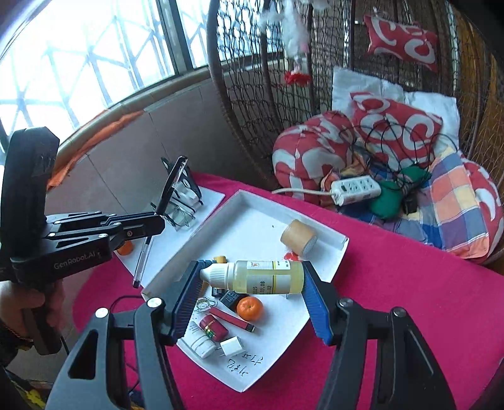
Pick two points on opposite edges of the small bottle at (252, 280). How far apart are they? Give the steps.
Physical span: about 1.9 cm
Endpoints: (252, 260), (252, 294)
Span in the image = 294 - 260 = 34 px
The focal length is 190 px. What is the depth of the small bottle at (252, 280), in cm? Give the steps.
Depth = focal length * physical span / span in the image = 190 * 1.9 / 34 = 10.6 cm
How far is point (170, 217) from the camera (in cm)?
44.7
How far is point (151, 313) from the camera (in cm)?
6.4
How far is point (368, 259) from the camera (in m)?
0.305
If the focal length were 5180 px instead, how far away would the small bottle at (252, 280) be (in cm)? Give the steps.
Depth = focal length * physical span / span in the image = 5180 * 1.9 / 34 = 289.5 cm
